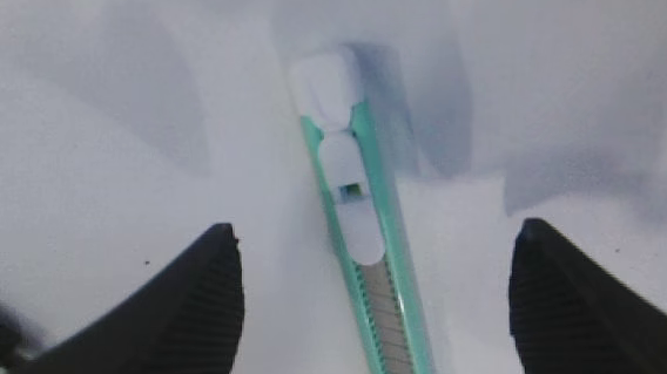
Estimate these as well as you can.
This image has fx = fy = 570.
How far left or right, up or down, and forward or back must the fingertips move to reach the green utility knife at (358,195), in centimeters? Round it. left: 0, up: 0, forward: 1
